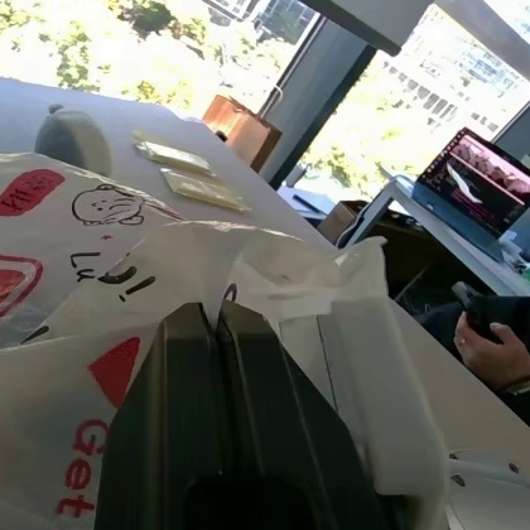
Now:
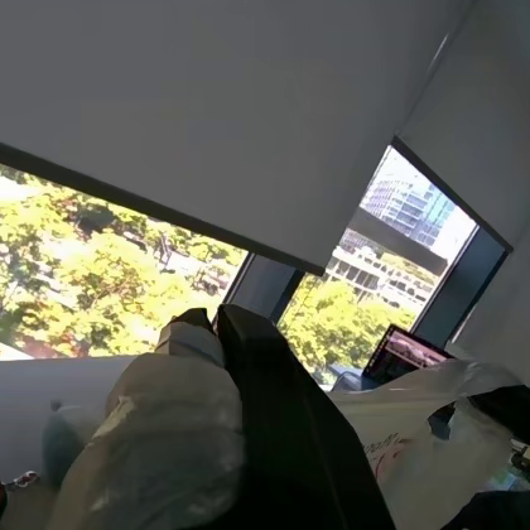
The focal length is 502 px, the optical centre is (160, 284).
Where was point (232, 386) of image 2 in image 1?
on the gripper
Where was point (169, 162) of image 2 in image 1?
out of view
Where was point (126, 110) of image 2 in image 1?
out of view
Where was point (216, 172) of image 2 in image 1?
out of view
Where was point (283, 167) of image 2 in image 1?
out of view
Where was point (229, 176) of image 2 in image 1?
out of view
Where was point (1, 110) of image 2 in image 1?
out of view
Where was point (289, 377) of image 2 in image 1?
on the gripper
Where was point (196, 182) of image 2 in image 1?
out of view
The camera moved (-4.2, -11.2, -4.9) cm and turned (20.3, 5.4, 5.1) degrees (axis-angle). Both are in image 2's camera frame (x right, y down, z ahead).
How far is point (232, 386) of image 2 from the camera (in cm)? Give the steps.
Match in image 1: it moves with the camera, so can't triangulate
Estimated depth ≈ 7.1 cm
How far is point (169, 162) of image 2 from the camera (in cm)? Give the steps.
Match in image 1: out of view, so can't triangulate
Estimated depth ≈ 92.5 cm
